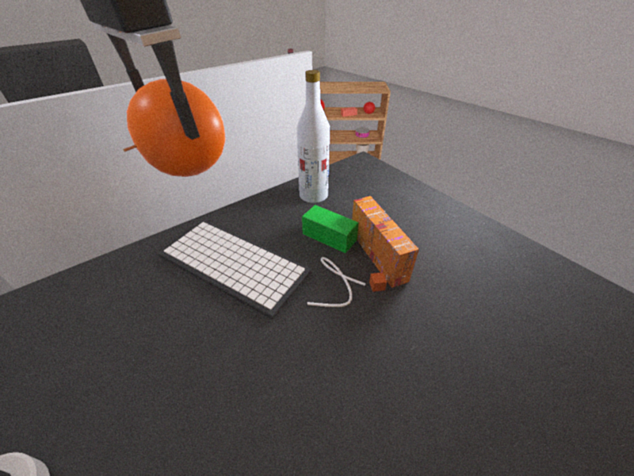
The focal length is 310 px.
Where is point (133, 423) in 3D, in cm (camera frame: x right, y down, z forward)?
(-25.4, 25.6, 43.3)

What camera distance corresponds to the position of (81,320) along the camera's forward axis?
55.5cm

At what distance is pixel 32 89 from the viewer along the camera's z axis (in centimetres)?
125.1

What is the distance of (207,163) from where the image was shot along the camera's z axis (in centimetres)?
27.0

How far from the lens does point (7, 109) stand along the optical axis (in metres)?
0.676

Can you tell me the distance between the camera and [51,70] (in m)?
1.255

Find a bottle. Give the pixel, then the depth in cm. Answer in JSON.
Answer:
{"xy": [313, 143], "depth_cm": 70.6}

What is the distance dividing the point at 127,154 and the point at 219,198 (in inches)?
12.97

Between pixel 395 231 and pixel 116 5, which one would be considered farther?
pixel 395 231

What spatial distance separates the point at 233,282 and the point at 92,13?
17.66 inches

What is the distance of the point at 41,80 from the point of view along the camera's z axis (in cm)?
125.3

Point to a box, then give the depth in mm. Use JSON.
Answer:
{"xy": [384, 242], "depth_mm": 586}

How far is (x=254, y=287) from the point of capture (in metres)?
0.590

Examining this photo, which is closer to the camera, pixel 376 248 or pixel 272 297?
pixel 272 297

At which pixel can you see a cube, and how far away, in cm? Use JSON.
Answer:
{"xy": [378, 282], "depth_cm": 58.7}

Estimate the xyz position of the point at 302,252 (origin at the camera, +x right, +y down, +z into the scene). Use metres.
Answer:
(-0.032, 0.032, 0.679)

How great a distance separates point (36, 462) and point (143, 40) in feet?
1.615

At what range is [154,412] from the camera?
443 millimetres

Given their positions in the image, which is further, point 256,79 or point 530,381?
point 256,79

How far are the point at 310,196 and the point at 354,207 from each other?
167 millimetres

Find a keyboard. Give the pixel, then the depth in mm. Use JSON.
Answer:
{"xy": [237, 267], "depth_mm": 624}
